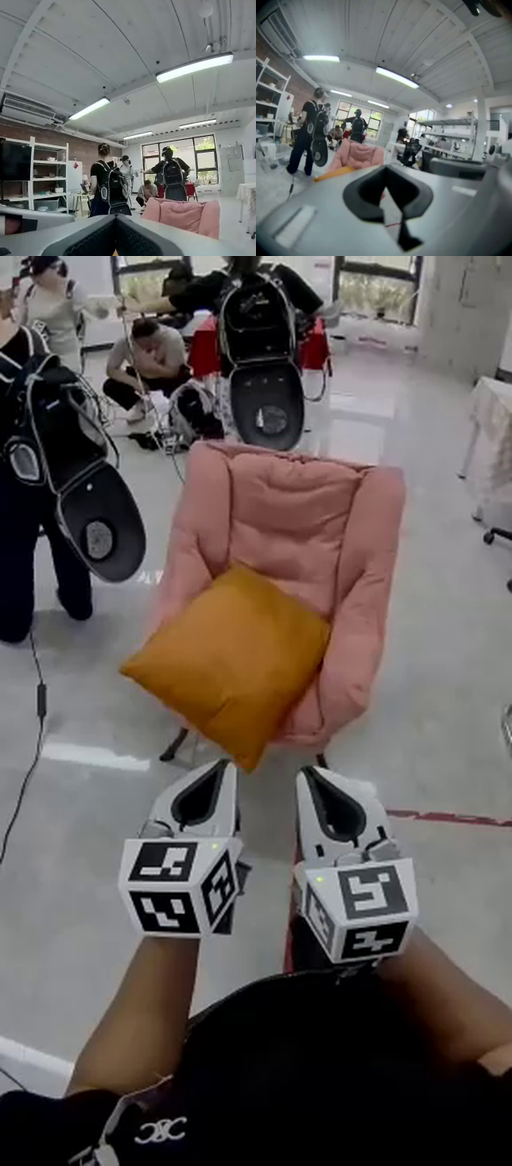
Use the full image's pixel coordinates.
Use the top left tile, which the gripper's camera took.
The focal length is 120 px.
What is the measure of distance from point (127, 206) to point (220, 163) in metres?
4.35

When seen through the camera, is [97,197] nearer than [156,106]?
Yes

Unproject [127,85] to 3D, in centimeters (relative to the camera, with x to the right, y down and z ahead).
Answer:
(-0.2, -86.0, 244.8)

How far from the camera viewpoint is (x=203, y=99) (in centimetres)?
299.7

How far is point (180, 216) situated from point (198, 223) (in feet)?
0.52

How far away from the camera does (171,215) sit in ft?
2.64

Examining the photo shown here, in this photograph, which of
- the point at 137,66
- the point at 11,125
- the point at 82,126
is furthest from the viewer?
the point at 82,126

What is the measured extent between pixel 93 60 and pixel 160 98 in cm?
178.2

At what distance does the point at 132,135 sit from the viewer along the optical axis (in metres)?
4.65

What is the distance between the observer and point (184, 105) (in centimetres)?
327.5

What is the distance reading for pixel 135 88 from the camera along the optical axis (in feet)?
7.59

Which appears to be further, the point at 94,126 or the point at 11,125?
the point at 94,126

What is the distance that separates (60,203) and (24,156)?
5.555 ft

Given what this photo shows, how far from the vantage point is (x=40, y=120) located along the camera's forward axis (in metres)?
2.77

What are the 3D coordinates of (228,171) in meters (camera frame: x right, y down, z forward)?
(3.747, 1.376, 3.564)

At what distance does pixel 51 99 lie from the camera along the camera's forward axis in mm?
2595

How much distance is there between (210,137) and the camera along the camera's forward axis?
4621mm

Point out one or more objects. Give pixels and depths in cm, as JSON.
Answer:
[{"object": "chair", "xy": [183, 215], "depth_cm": 75.5}]
